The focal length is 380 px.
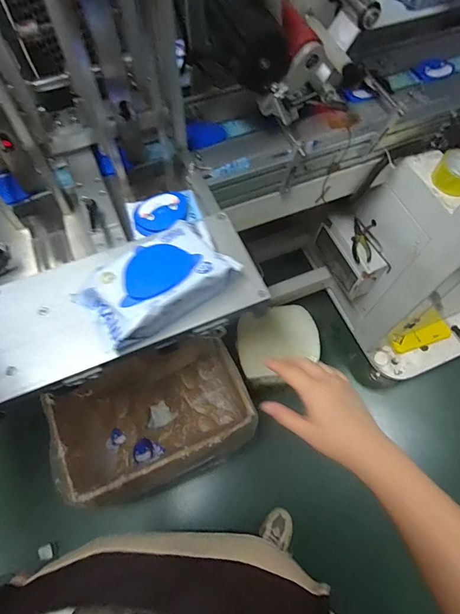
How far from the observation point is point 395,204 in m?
0.977

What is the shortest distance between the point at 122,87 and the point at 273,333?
920 millimetres

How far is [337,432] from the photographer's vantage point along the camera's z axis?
1.240ft

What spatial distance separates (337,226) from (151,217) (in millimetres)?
685

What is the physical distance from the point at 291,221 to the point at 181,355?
630 mm

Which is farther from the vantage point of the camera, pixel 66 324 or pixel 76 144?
pixel 76 144

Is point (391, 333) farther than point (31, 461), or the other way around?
point (391, 333)

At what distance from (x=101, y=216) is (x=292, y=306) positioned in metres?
0.892

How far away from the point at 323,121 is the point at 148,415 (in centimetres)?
107.5

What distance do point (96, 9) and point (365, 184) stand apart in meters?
0.665

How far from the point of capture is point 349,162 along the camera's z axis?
2.789 feet

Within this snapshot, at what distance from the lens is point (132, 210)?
2.144 feet

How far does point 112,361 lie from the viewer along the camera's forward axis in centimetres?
53.6

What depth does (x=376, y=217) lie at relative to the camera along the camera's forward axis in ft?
3.513

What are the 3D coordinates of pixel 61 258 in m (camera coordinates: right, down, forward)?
(-0.288, -0.084, 0.643)

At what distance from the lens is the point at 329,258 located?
1.260 m

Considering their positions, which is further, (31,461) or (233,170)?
(31,461)

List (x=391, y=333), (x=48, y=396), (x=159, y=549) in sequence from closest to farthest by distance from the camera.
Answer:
(x=159, y=549) < (x=48, y=396) < (x=391, y=333)

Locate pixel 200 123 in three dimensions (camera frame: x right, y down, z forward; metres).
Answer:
(-0.063, -0.383, 0.787)

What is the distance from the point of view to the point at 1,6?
514mm

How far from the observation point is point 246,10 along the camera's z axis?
653 mm

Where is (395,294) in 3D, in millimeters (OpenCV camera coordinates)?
(498, -37, 1133)

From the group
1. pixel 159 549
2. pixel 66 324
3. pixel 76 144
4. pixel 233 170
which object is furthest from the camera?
pixel 233 170
